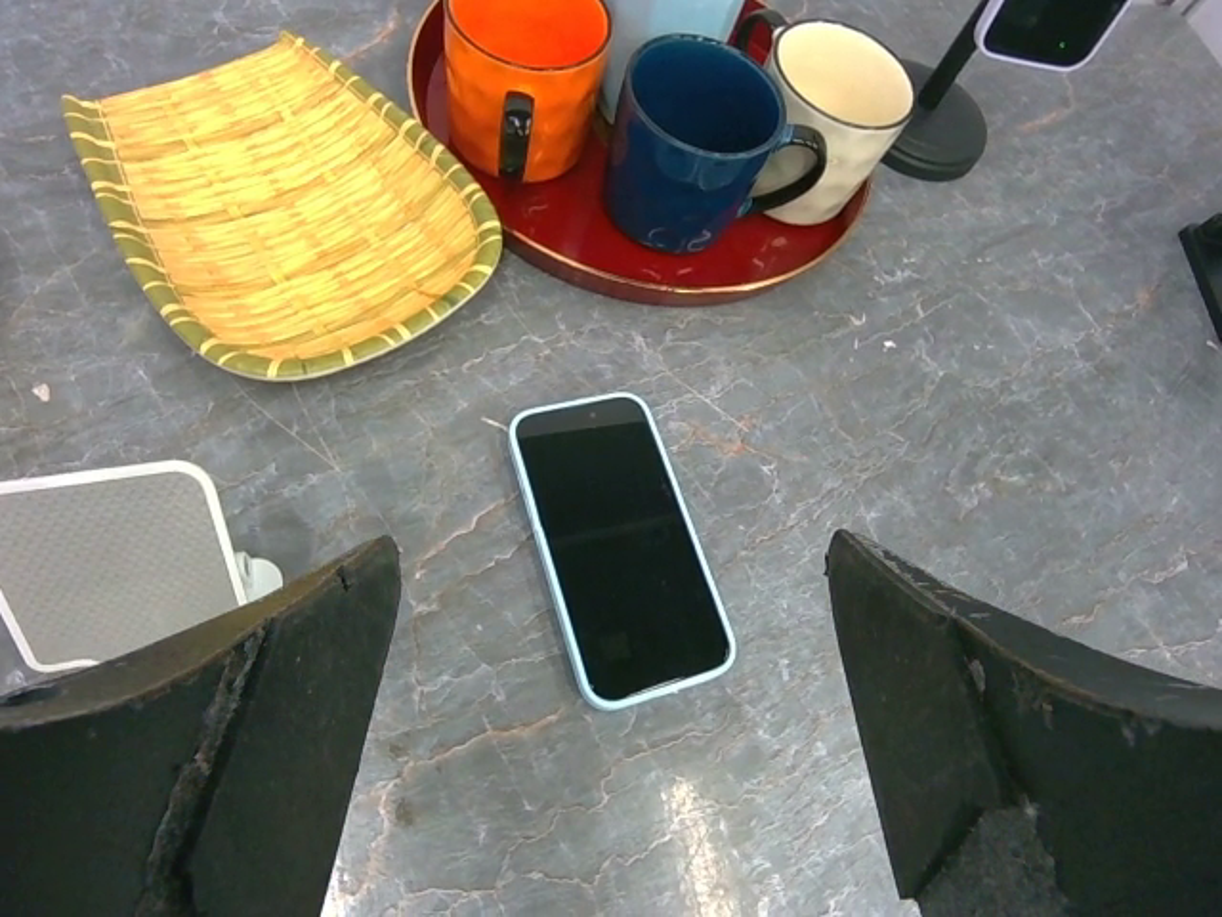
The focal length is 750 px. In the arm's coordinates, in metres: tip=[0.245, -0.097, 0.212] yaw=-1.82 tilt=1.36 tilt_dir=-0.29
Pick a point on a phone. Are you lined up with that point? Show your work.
Phone: pixel (631, 581)
Going straight down, the gripper lands at: (522, 711)
Gap right in the image ≈ 0.046 m
Gap up in the image ≈ 0.058 m
Image right, in the arm's axes = (cos(yaw), sin(yaw)) = (cos(-1.82), sin(-1.82)) = (-0.247, -0.969)
Image up, in the arm's axes = (-sin(yaw), cos(yaw)) = (0.969, -0.247)
Move = gap right × image right + gap up × image up = 0.046 × (-0.247, -0.969) + 0.058 × (0.969, -0.247) = (0.045, -0.059) m
Goal = tip + move = (0.245, -0.097) + (0.045, -0.059) = (0.290, -0.156) m
Length of the move = √(0.045² + (-0.059)²) = 0.074 m
Lined up (within 0.02 m)? 0.074 ≥ 0.02, so no
